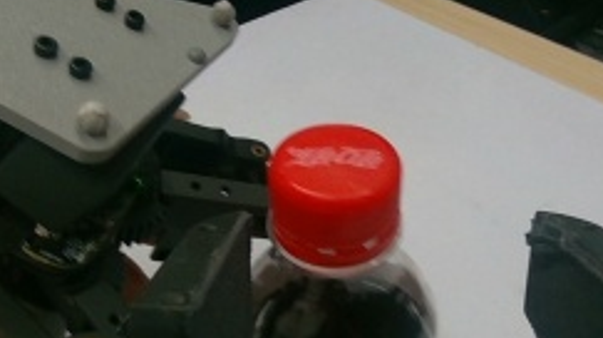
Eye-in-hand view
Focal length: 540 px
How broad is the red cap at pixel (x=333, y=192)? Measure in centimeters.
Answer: 2.9 cm
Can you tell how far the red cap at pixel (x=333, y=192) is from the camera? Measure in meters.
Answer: 0.111 m
